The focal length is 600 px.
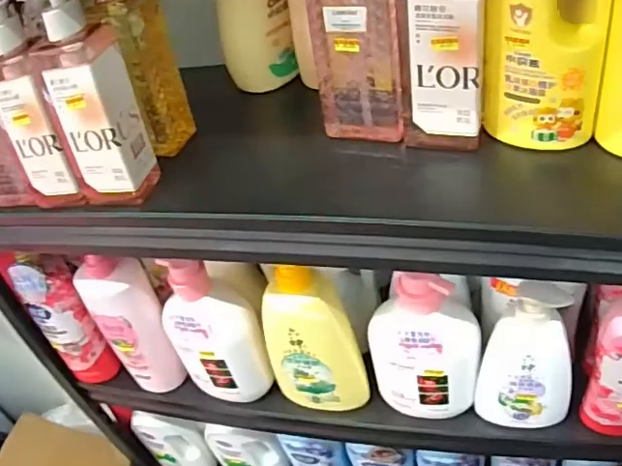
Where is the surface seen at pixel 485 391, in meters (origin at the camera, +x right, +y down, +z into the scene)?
(0.195, 0.181, 0.642)

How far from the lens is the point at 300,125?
657 millimetres

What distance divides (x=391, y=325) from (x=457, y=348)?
0.075m

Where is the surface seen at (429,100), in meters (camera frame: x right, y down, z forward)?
(0.097, -0.115, 0.497)

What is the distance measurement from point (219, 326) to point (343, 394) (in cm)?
17.0

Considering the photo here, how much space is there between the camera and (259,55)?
24.43 inches

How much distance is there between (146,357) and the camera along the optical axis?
0.758 m

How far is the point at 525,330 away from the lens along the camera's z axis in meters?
0.550

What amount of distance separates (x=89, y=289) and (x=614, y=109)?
0.600 m

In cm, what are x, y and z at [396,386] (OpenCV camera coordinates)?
(9.4, 17.5, 65.9)

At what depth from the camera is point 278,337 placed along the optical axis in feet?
2.155

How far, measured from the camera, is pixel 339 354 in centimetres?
66.6

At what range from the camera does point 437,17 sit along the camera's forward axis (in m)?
0.440

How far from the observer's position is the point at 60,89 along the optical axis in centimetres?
47.5

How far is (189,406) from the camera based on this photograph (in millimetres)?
871
